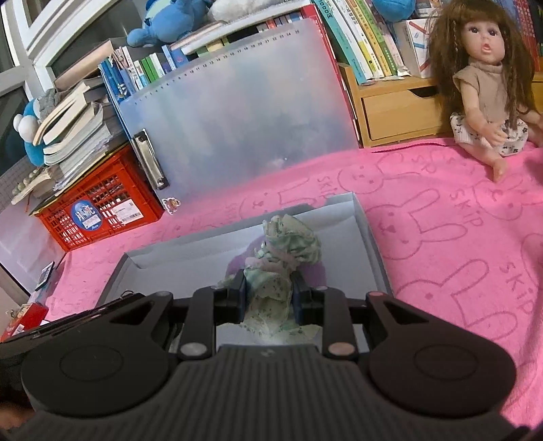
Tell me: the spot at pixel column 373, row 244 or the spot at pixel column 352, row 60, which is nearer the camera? I'd say the spot at pixel column 373, row 244.
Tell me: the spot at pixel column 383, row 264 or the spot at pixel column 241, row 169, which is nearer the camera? I'd say the spot at pixel column 383, row 264.
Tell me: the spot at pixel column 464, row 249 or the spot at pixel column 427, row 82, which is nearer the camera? I'd say the spot at pixel column 464, row 249.
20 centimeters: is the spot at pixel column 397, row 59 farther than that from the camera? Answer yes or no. Yes
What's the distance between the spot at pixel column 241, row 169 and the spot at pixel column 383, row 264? It comes to 26.7 centimeters.
